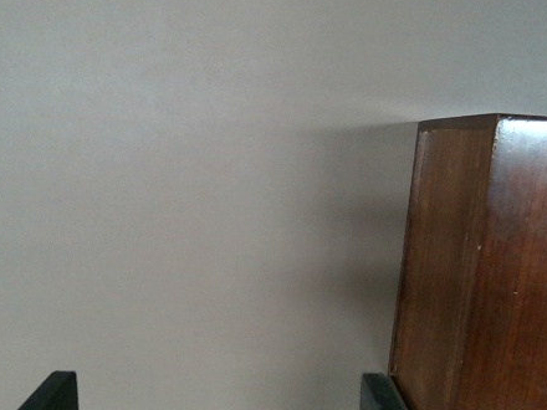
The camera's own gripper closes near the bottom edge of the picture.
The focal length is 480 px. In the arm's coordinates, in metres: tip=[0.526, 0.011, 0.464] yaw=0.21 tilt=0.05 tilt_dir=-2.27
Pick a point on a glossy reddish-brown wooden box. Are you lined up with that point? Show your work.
Glossy reddish-brown wooden box: at (516, 348)
Going straight down, the gripper lands at: (256, 221)
Error right in the picture ≈ 0.234 m
Error up in the picture ≈ -0.089 m
Picture right, in the arm's axes = (cos(yaw), sin(yaw)) = (cos(0.21), sin(0.21)) = (0.978, 0.208)
Picture up, in the arm's axes = (-sin(yaw), cos(yaw)) = (-0.208, 0.978)
Move = error right × picture right + error up × picture up = 0.234 × (0.978, 0.208) + (-0.089) × (-0.208, 0.978) = (0.247, -0.038) m
Target = tip + move = (0.526, 0.011) + (0.247, -0.038) = (0.773, -0.027) m
Distance to move = √(0.247² + (-0.038)²) = 0.250 m
Lined up (within 0.02 m)? 0.250 ≥ 0.02, so no
